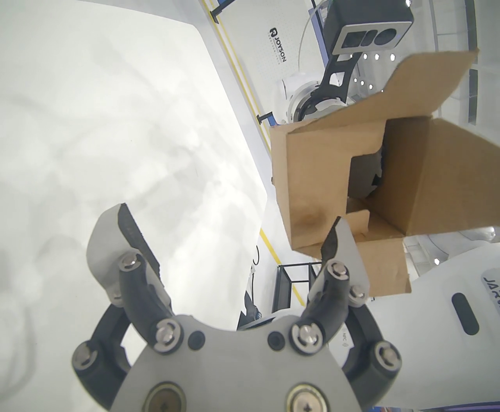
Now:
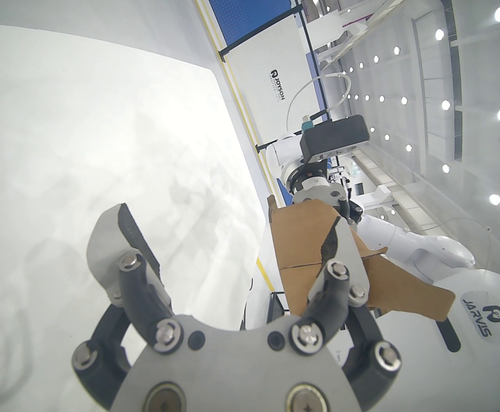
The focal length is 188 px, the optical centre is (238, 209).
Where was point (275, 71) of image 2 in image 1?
[274, 30]
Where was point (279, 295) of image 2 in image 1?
[286, 268]
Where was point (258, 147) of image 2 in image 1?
[259, 118]
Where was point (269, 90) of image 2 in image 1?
[269, 51]
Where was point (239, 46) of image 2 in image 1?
[232, 3]
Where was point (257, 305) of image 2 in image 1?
[264, 279]
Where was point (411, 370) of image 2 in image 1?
[424, 355]
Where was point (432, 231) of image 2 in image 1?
hidden
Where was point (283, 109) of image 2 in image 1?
[285, 72]
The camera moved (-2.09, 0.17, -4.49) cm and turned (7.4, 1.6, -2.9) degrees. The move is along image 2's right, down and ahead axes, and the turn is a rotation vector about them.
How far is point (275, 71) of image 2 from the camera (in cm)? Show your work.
In image 1: (274, 30)
Lens distortion: too large to triangulate
Depth by eye ~ 245.6 cm
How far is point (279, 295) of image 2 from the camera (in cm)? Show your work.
In image 1: (286, 268)
Lens distortion: small
With the camera's turn undone = (286, 268) rotated by (-7.4, -1.6, 2.9) degrees = (279, 298)
Disparity in y = 298 - 295 = 3 px, too small to triangulate
Depth by eye ~ 236.9 cm
